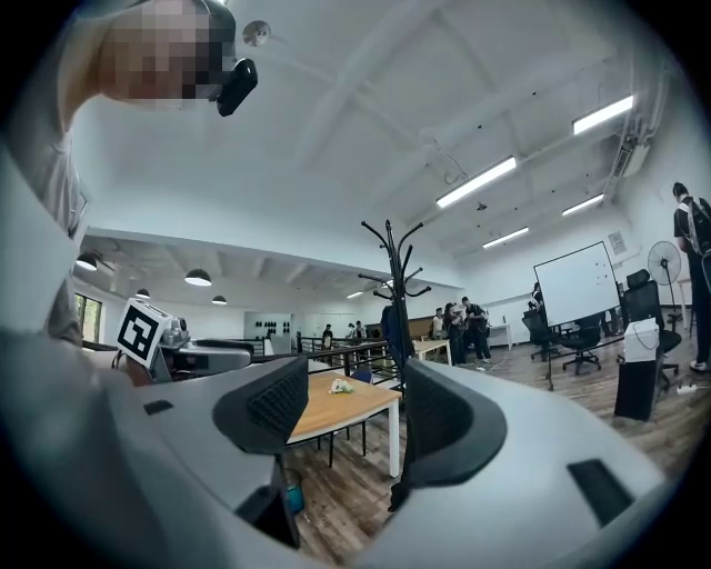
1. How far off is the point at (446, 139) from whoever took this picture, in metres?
I'd estimate 1.828 metres.
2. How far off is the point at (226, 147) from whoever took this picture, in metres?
I'd estimate 1.691 metres.
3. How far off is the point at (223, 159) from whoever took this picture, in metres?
I'd estimate 1.692 metres.
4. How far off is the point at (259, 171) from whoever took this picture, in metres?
I'd estimate 2.000 metres.
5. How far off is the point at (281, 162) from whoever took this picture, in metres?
I'd estimate 2.243 metres.
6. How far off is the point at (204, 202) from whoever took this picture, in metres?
I'd estimate 1.482 metres.
